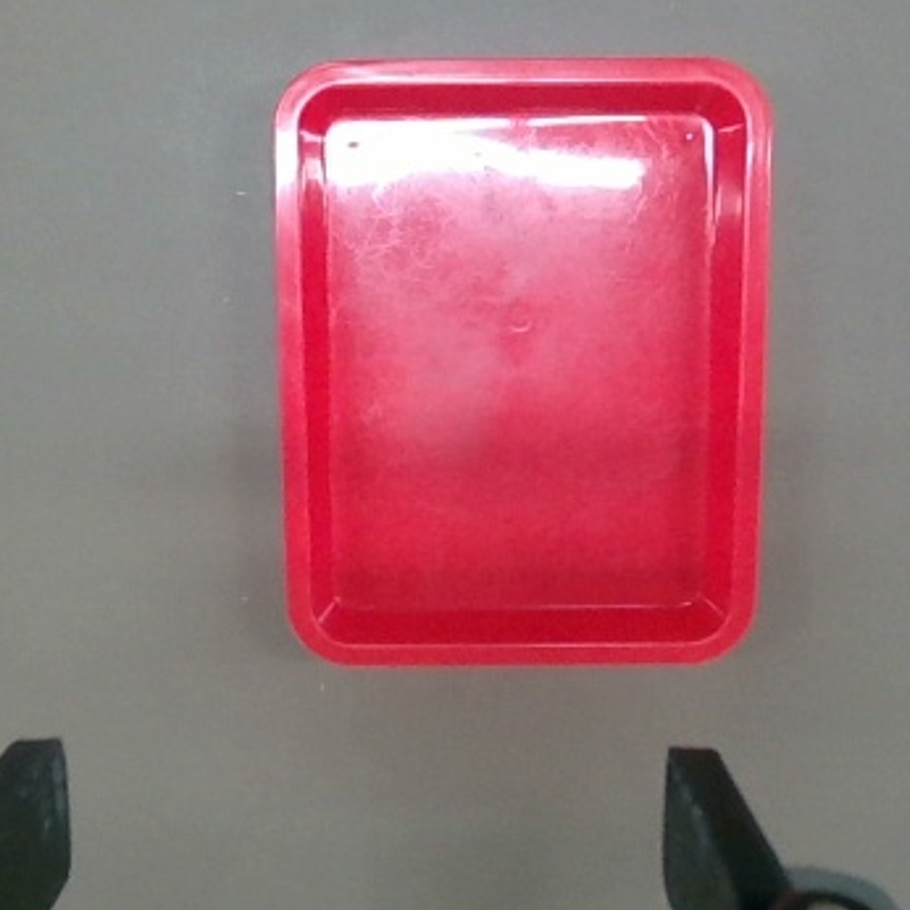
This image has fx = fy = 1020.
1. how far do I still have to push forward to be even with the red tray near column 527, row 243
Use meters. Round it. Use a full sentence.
For the fingertips to be even with the red tray near column 527, row 243, the arm must advance 0.42 m.
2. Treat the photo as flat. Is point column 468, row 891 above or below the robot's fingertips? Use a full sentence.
Point column 468, row 891 appears below the robot's fingertips in the photo.
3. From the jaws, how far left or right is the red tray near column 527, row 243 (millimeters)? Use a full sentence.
To line the gripper up with the red tray near column 527, row 243, it needs to move 62 mm right.
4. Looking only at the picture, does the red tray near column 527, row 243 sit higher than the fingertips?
Yes.
